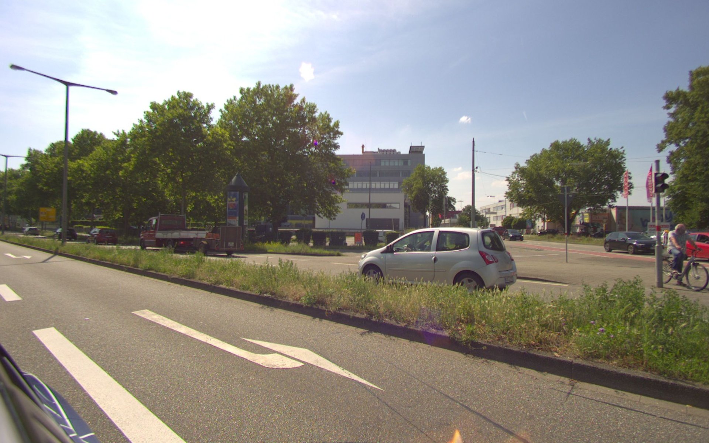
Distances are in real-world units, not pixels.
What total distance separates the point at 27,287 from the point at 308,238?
26.1 metres

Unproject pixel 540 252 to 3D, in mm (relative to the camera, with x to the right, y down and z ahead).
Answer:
(3601, 588, 6920)

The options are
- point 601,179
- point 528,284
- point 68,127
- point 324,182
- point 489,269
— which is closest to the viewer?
point 528,284

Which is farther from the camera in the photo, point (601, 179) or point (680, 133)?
point (601, 179)

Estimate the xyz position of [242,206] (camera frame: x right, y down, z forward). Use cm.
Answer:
(-754, -93, 2593)

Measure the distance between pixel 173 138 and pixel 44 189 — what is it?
32.9m

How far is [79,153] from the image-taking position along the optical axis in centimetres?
5018

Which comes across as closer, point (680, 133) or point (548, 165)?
point (680, 133)

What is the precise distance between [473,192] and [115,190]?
36722 millimetres

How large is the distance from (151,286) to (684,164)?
62.6 meters

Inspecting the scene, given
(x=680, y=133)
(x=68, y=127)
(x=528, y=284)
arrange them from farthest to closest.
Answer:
1. (x=680, y=133)
2. (x=68, y=127)
3. (x=528, y=284)

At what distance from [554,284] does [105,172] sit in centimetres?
4454

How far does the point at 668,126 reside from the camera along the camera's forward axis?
49.3 m

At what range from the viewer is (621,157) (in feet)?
247

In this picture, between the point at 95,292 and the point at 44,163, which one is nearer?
the point at 95,292

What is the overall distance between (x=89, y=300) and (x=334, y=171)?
1231 inches

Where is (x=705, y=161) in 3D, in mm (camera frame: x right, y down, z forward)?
(44871, -7210, 46389)

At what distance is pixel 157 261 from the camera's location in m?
11.5

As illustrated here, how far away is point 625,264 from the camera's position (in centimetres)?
1713

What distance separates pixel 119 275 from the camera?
36.4 feet

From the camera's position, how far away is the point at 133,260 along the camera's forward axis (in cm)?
1164

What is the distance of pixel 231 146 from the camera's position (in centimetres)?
3257

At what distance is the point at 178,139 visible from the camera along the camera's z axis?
2885 centimetres
